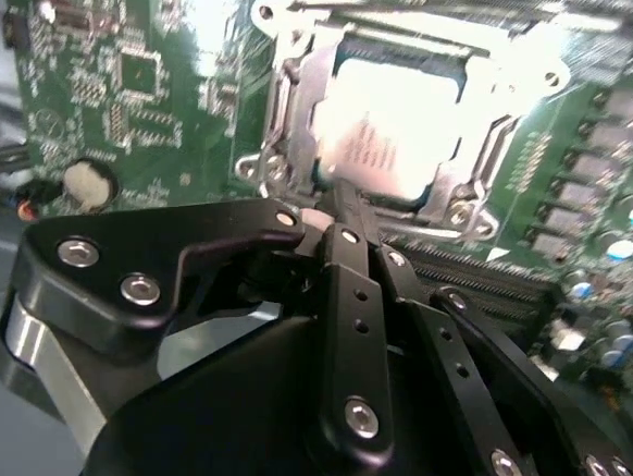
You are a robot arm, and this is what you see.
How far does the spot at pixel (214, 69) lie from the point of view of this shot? 0.154 metres
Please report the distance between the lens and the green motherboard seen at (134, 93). 0.163 metres
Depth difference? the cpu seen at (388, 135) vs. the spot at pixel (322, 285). 0.052 metres
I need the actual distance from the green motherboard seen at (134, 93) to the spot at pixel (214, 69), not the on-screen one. 0.035 metres
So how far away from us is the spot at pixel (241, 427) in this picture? 0.062 metres
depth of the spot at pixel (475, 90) 0.137 metres
